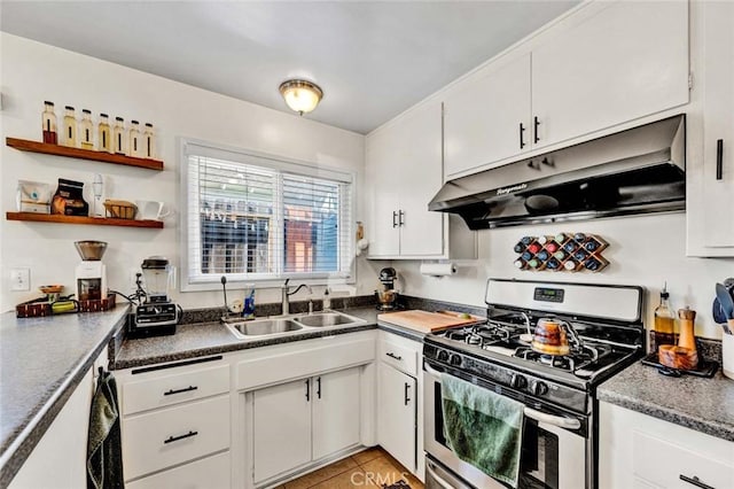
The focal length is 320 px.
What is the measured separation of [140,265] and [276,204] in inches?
39.5

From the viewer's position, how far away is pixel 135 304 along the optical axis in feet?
6.30

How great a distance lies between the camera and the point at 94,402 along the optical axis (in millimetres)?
1169

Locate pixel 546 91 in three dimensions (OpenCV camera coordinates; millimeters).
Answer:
(897, -766, 1607)

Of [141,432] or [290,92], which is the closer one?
[141,432]

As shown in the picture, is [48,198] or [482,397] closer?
[482,397]

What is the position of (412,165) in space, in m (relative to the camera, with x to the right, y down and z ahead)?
(0.34, -0.59, 2.42)

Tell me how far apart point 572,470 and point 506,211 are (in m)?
1.34

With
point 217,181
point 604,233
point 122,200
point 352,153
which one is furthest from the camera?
point 352,153

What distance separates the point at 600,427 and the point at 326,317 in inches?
70.9

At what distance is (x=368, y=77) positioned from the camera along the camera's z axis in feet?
6.74

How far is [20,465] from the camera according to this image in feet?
1.69

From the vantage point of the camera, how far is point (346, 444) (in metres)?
2.15

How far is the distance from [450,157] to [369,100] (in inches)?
29.5

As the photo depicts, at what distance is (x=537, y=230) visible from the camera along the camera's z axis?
6.31 feet

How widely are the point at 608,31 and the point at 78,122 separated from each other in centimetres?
275

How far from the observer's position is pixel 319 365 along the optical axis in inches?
78.3

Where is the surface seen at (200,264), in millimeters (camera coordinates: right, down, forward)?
(-1161, 140, 2236)

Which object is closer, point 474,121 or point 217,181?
point 474,121

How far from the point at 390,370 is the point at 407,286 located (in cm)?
91

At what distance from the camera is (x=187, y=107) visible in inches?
86.2

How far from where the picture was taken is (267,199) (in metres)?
2.54

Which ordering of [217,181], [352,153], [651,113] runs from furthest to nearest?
1. [352,153]
2. [217,181]
3. [651,113]
